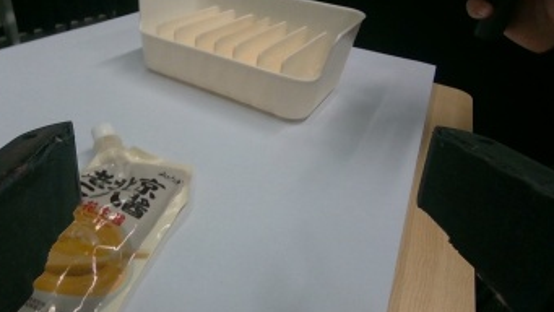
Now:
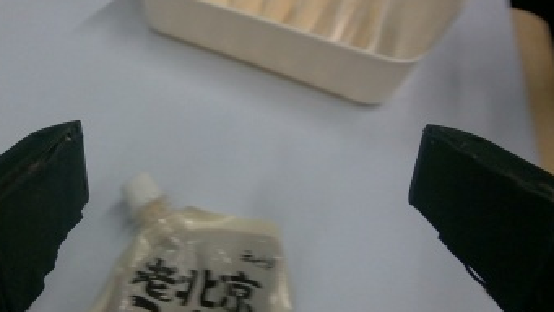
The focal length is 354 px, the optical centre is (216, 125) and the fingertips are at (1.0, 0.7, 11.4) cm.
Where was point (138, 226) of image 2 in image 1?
[96, 152]
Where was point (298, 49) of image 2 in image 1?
[237, 75]
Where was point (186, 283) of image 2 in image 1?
[117, 184]
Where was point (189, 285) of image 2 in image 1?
[119, 185]
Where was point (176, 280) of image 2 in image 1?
[111, 182]
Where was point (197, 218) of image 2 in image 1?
[138, 157]
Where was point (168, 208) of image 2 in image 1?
[117, 144]
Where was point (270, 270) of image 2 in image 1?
[176, 184]
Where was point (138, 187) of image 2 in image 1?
[100, 129]
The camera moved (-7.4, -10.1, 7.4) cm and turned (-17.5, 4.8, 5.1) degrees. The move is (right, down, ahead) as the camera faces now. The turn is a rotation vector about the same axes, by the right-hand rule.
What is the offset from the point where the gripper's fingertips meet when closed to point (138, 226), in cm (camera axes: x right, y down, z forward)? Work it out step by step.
In image 1: (96, 152)
Lens distortion: small
Without the rotation = (96, 152) rotated by (17.5, -4.8, -5.1) degrees = (57, 54)
Parallax in y = 54 − 226 = -172 px
Pixels from centre = 54 − 125 = -71 px
Depth = (focal length × move down − pixels from centre × move ahead) ÷ parallax = (354 × (-10.1) − (-71) × 7.4) ÷ (-172) = (-3575.4 − (-525.4)) ÷ (-172) = -3050 ÷ (-172) = 17.7 cm
Right of the camera = (x − centre x) × depth ÷ focal length = (138 − 216) × 17.7 ÷ 354 = -3.9 cm
Down from the camera = (y − centre y) × depth ÷ focal length = (226 − 125) × 17.7 ÷ 354 = 5.0 cm
From the fingertips = (right, down, depth) − fingertips = (-3.9, 5.0, 17.7) − (1.0, 0.7, 11.4) = (-4.9, 4.3, 6.3) cm
Would the fingertips close on that exact spot? no
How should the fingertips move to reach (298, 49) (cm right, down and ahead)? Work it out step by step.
In image 1: (237, 75)
Lens distortion: small
Without the rotation = (237, 75) rotated by (17.5, -4.8, -5.1) degrees = (198, -44)
Parallax in x = 198 − 298 = -100 px
Pixels from centre = 198 − 216 = -18 px
Depth = (focal length × move right − pixels from centre × move ahead) ÷ parallax = (354 × (-7.4) − (-18) × 7.4) ÷ (-100) = (-2619.6 − (-133.2)) ÷ (-100) = -2486.4 ÷ (-100) = 24.9 cm
Right of the camera = (x − centre x) × depth ÷ focal length = (298 − 216) × 24.9 ÷ 354 = 5.8 cm
Down from the camera = (y − centre y) × depth ÷ focal length = (49 − 125) × 24.9 ÷ 354 = -5.3 cm
From the fingertips = (right, down, depth) − fingertips = (5.8, -5.3, 24.9) − (1.0, 0.7, 11.4) = (4.8, -6.0, 13.5) cm
Would the fingertips close on that exact spot? no
